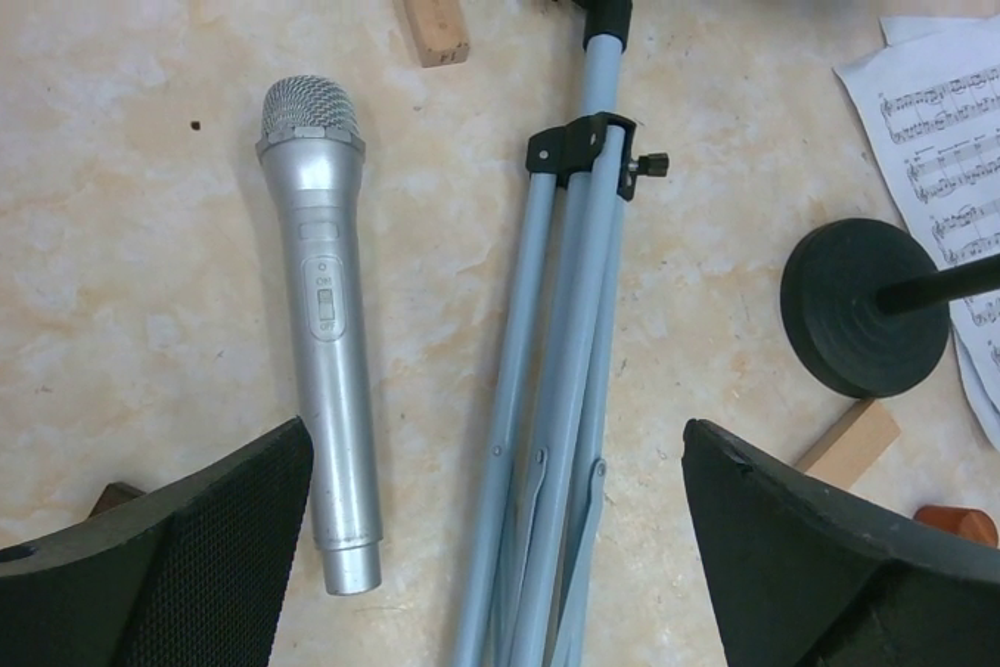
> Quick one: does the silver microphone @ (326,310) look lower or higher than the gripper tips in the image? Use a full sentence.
In the image, the silver microphone @ (326,310) appears higher than the gripper tips.
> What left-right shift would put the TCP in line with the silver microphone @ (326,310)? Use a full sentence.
The lateral shift required before the jaws line up with the silver microphone @ (326,310) is 75 millimetres left.
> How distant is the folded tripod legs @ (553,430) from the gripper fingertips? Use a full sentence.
The gap between the jaw tips and the folded tripod legs @ (553,430) is about 134 millimetres.
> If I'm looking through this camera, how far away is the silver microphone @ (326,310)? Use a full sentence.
Seen from the camera, the silver microphone @ (326,310) lies at a depth of 280 millimetres.
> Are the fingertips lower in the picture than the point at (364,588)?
No.
